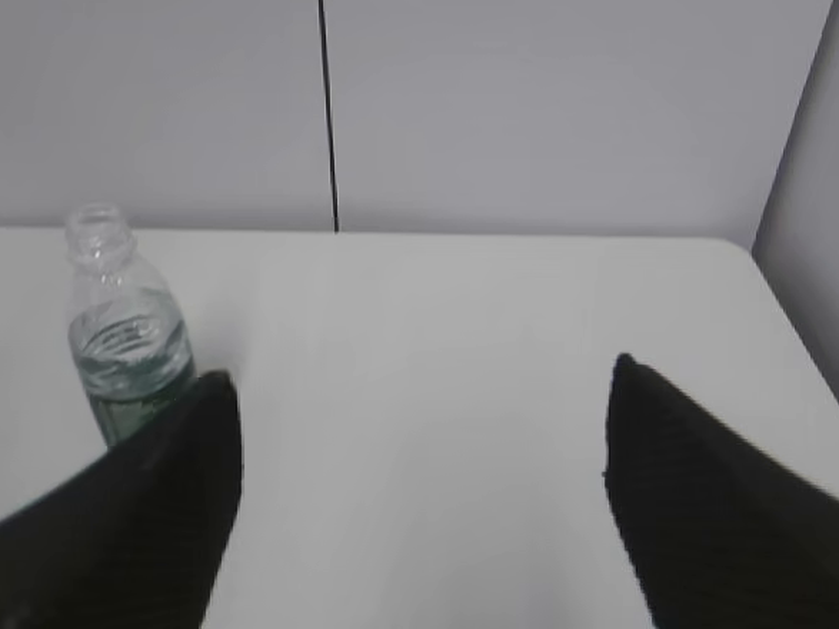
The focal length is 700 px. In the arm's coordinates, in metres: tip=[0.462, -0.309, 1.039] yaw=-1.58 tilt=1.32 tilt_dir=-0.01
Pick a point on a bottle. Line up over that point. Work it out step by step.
Bottle: pixel (127, 328)
Where the gripper would land: below the picture
Gap right in the picture ≈ -0.149 m
Gap up in the picture ≈ 0.193 m
Picture right, in the arm's axes = (cos(yaw), sin(yaw)) = (cos(-1.58), sin(-1.58)) = (-0.009, -1.000)
Picture up, in the arm's axes = (-sin(yaw), cos(yaw)) = (1.000, -0.009)
Move = gap right * picture right + gap up * picture up = -0.149 * (-0.009, -1.000) + 0.193 * (1.000, -0.009) = (0.194, 0.147) m
New position = tip + move = (0.462, -0.309) + (0.194, 0.147) = (0.656, -0.162) m
Length of the move = sqrt(0.194^2 + 0.147^2) = 0.243 m
Already lined up (within 0.02 m)? 0.243 >= 0.02, so no
